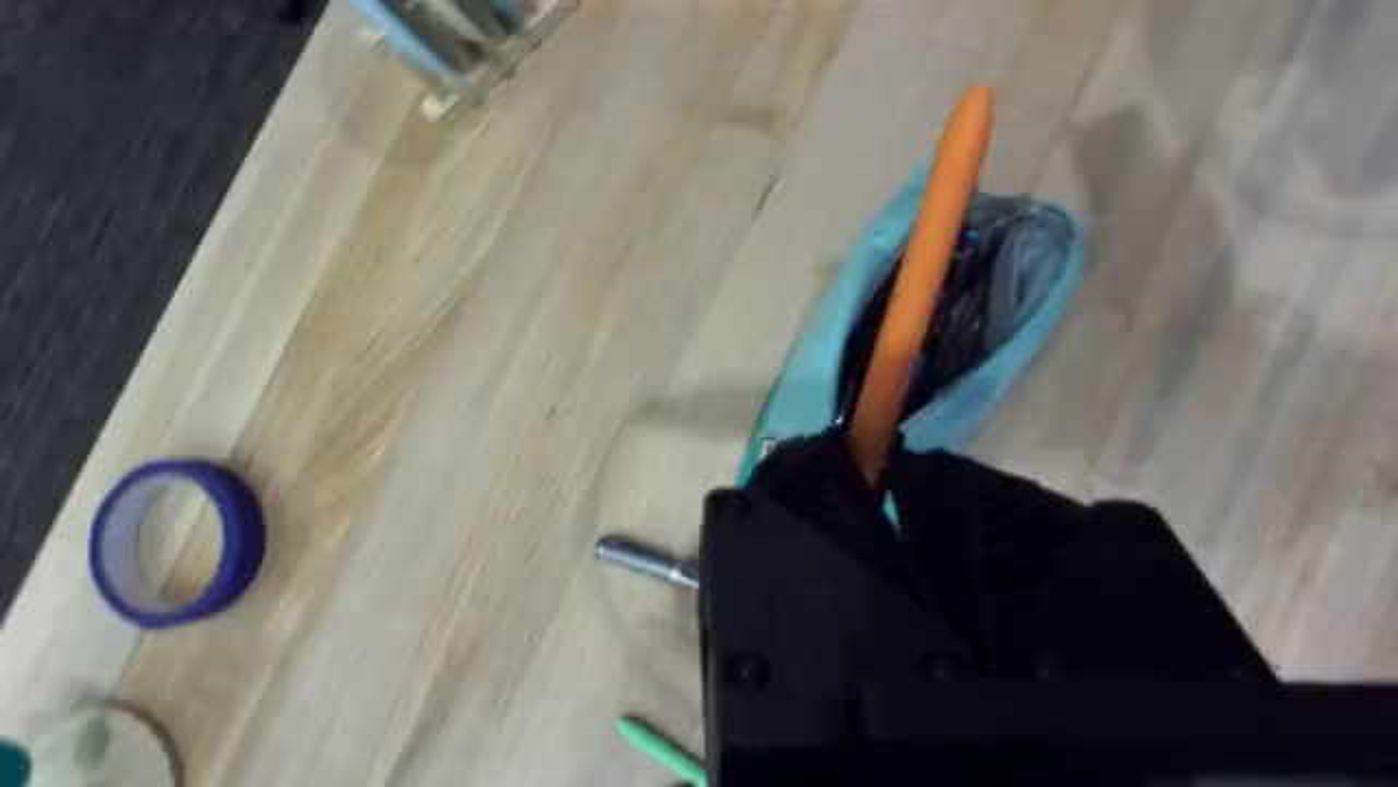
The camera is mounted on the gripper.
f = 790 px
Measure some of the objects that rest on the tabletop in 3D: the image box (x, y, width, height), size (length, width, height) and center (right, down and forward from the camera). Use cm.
- blue tape roll: [90, 459, 176, 168], [10.6, 9.4, 2.3], [-30.7, 8.7, 47.2] cm

